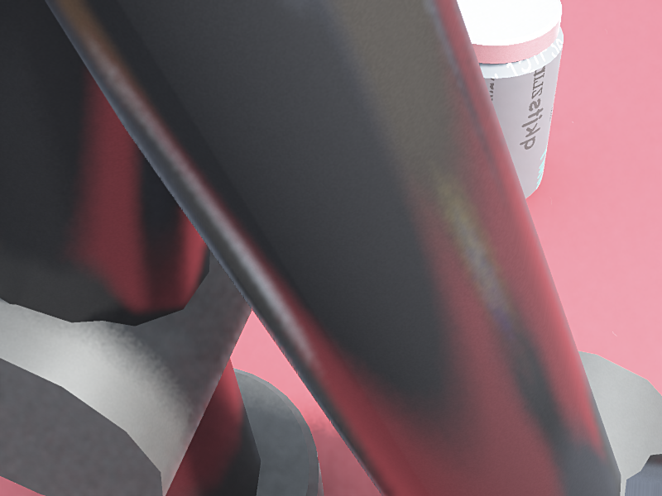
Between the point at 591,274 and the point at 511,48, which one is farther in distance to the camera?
the point at 591,274

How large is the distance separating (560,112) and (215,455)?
1.209 feet

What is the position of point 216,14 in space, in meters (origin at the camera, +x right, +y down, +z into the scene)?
(-0.018, -0.036, 0.128)

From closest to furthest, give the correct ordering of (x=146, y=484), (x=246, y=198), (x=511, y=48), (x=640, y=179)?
(x=246, y=198), (x=146, y=484), (x=511, y=48), (x=640, y=179)

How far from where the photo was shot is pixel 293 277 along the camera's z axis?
0.166 metres

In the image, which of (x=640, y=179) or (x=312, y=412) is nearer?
(x=312, y=412)

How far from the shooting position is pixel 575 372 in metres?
0.223

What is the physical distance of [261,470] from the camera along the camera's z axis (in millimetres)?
366

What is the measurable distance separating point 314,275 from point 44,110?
6.1 cm

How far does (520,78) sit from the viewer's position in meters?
0.431

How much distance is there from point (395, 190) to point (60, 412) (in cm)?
12.0

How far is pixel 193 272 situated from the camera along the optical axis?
0.234 metres

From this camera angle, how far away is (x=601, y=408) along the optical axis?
27.9 centimetres

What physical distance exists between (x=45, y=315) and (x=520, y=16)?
308 millimetres

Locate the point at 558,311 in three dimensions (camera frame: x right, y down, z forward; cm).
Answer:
(5.8, 1.6, 21.1)

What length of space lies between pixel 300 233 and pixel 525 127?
0.327m

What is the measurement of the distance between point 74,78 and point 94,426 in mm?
104

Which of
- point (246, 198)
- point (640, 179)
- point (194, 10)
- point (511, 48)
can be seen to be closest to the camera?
point (194, 10)

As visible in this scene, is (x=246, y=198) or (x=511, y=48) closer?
(x=246, y=198)

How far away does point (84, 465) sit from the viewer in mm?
245

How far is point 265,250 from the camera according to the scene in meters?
0.163

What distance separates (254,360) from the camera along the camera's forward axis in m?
0.448

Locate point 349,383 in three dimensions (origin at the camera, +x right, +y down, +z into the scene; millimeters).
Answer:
(4, 31, 190)
